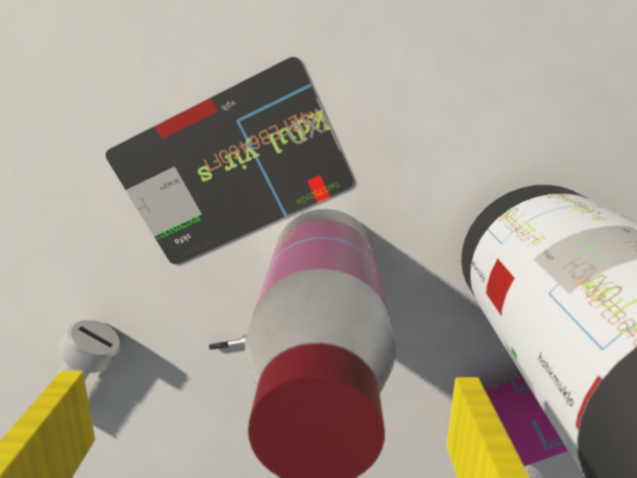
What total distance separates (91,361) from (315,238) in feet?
0.37

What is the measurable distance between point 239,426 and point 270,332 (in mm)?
134

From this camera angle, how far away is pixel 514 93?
0.17 metres

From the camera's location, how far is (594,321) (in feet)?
0.35

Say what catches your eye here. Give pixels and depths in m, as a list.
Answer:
- bottle (319, 352): 0.105 m
- card (232, 162): 0.185 m
- bolt (228, 344): 0.209 m

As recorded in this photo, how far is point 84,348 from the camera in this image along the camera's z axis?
0.19 meters

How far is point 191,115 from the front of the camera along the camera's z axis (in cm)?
17.9

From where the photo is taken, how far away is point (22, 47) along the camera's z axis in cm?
17.3

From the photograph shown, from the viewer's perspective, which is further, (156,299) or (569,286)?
(156,299)

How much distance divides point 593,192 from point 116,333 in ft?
0.70

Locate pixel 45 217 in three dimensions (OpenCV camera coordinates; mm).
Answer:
(-115, -9, 196)

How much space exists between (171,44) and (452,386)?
188 millimetres

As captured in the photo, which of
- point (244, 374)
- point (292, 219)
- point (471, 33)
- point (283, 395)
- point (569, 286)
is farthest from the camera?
point (244, 374)

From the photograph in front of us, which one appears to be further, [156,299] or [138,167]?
[156,299]

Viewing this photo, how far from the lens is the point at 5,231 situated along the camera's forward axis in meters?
0.20

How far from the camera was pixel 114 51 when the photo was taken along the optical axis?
0.17 meters

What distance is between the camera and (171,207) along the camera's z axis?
19.2 cm

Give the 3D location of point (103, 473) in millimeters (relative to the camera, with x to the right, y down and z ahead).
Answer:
(-113, 122, 244)
